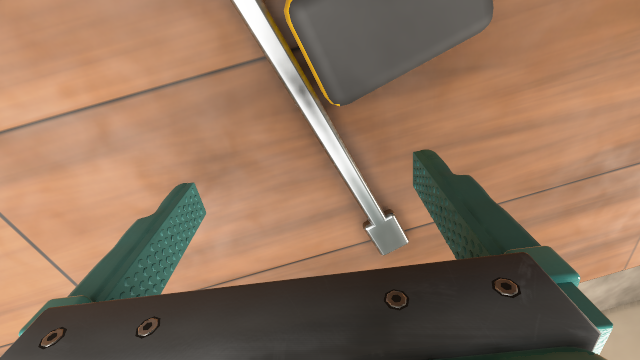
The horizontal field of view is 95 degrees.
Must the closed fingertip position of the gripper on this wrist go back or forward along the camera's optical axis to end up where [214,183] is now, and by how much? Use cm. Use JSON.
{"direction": "forward", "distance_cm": 2.2}

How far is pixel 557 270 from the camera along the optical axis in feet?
0.231

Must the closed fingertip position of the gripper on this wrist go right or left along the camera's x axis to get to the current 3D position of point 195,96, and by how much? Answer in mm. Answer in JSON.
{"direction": "left", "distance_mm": 55}

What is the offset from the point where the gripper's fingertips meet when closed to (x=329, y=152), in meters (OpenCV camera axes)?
(0.013, -0.018, 0.014)

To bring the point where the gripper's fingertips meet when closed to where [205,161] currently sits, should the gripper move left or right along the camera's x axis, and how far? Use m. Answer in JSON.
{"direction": "left", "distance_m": 0.057}

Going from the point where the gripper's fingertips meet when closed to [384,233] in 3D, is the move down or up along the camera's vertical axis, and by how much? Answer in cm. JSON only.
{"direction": "down", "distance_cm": 3.6}

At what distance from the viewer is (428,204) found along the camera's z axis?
0.420ft

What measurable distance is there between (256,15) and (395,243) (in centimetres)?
16.6

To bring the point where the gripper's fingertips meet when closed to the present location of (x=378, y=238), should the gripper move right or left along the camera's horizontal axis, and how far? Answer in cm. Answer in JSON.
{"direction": "right", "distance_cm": 4.9}

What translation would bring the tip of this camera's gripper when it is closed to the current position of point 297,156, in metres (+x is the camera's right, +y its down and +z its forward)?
(-0.005, -0.016, 0.021)

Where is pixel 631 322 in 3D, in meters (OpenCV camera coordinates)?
(2.042, 0.934, 1.923)

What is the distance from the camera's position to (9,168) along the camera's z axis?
0.499 ft

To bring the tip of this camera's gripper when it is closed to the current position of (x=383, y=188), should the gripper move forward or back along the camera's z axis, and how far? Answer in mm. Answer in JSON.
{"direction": "forward", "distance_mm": 43}

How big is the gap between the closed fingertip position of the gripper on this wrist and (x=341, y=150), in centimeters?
3.1

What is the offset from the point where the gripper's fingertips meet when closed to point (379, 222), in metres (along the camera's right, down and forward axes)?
(0.048, 0.027, 0.047)

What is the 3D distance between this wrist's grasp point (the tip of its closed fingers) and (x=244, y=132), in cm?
4.4

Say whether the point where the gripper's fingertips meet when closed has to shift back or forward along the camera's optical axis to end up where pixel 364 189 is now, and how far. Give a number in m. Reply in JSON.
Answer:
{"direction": "forward", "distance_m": 0.031}

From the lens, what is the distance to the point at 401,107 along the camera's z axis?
0.549ft
